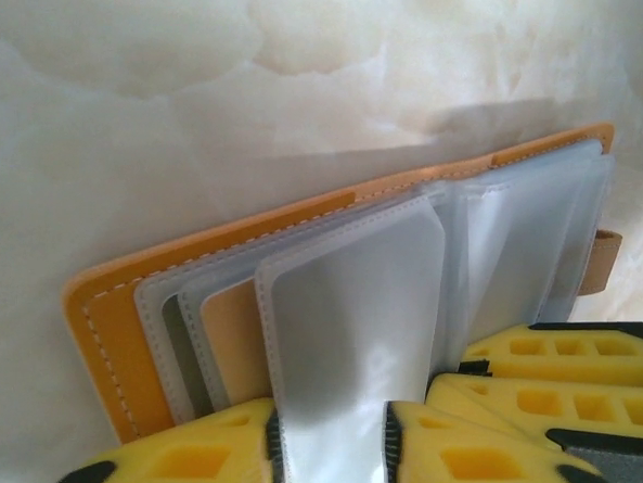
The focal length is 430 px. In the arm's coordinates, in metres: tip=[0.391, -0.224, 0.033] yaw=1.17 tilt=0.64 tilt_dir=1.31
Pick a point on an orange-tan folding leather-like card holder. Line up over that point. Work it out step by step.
Orange-tan folding leather-like card holder: pixel (108, 299)
Where the gripper would land: (320, 404)
Gap right in the image ~ -0.038 m
Gap up in the image ~ 0.035 m
Image right, in the arm's axes = (cos(yaw), sin(yaw)) = (cos(1.17), sin(1.17)) = (0.390, 0.921)
Image up, in the arm's axes = (-sin(yaw), cos(yaw)) = (-0.921, 0.390)
Move = gap right * image right + gap up * image up = -0.038 * (0.390, 0.921) + 0.035 * (-0.921, 0.390) = (-0.047, -0.021) m
New position = tip + move = (0.391, -0.224) + (-0.047, -0.021) = (0.344, -0.245) m
Distance to move = sqrt((-0.047)**2 + (-0.021)**2) = 0.051 m
Lined up before moving (within 0.02 m)? 0.051 >= 0.02, so no
